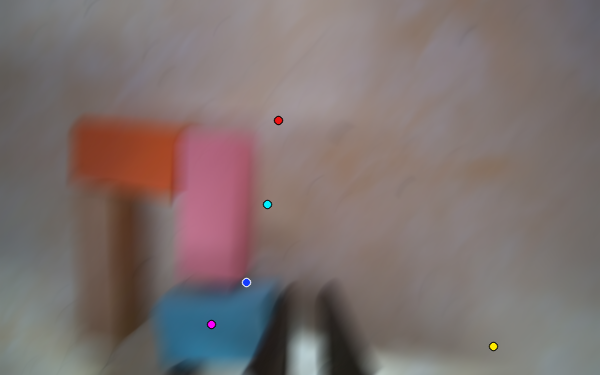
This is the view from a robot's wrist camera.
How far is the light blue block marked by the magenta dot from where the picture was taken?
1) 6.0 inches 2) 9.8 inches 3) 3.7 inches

3

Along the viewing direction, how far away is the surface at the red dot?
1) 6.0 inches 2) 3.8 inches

2

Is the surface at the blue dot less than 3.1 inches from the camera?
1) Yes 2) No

2

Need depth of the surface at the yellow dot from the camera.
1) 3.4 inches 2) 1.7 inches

1

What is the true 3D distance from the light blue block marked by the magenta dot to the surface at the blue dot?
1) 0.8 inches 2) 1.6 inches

1

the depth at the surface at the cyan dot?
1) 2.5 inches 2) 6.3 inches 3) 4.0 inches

3

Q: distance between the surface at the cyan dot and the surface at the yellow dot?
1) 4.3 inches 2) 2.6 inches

1

